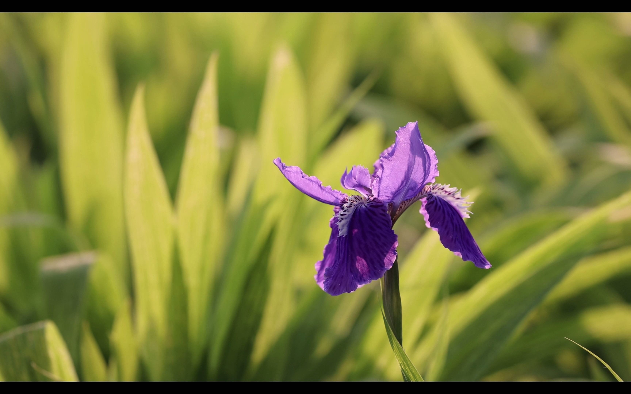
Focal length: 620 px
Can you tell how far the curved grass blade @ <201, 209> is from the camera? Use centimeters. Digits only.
41.8
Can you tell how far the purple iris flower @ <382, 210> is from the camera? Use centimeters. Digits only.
28.4
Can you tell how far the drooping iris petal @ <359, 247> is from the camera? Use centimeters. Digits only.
27.5
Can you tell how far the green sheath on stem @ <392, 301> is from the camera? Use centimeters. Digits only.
28.6
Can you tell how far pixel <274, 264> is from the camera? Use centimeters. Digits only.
42.0
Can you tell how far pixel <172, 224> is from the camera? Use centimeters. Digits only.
41.7
